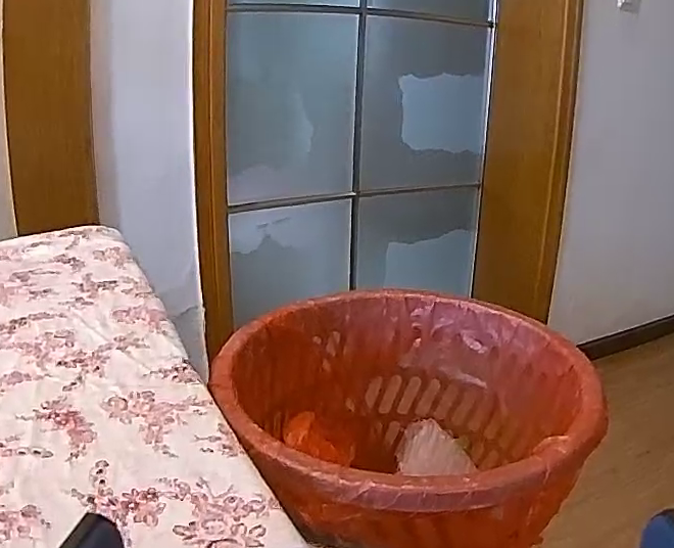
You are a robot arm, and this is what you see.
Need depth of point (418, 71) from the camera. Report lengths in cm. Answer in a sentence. The camera is separated from point (418, 71) by 170.0 cm.
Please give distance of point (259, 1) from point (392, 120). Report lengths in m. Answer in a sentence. As the crow flies, point (259, 1) to point (392, 120) is 0.505 m.
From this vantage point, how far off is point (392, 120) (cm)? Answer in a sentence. Point (392, 120) appears at a camera distance of 171.4 cm.
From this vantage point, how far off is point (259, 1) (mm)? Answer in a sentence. The camera sees point (259, 1) at a depth of 1435 mm.
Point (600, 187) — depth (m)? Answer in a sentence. The camera is separated from point (600, 187) by 1.782 m.
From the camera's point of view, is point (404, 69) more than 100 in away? no
